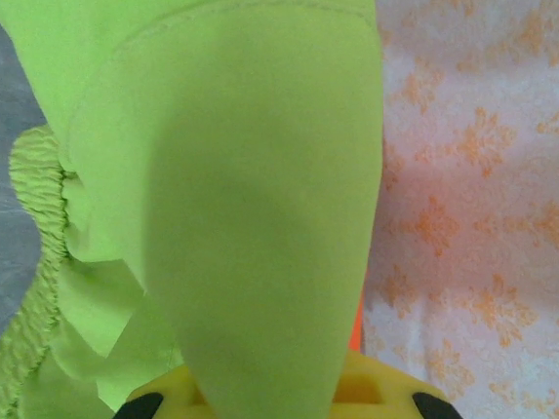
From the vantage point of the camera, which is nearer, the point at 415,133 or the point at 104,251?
the point at 104,251

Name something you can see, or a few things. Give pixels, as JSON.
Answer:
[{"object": "lime green shorts", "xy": [244, 221]}]

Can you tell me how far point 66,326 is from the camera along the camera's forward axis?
0.200 meters

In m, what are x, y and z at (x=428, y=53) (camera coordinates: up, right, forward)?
(0.151, 0.144, 0.361)

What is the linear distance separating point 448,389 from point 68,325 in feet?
1.128

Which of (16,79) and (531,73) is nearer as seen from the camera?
(531,73)

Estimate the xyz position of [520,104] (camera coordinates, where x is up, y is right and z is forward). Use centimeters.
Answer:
(8.0, 18.4, 28.5)

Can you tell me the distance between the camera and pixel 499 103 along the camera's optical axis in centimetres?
29.9

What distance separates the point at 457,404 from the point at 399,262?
0.147 m

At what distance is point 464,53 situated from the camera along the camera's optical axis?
325 millimetres

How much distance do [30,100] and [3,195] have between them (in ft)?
0.270

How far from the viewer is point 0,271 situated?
30.7 cm

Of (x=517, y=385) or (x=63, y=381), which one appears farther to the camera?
(x=517, y=385)

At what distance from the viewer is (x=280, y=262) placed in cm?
6.0

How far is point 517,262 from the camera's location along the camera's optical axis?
296mm

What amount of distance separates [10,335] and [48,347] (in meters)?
0.027

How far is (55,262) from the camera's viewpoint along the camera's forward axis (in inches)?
8.11

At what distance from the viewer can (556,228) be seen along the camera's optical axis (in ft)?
0.876
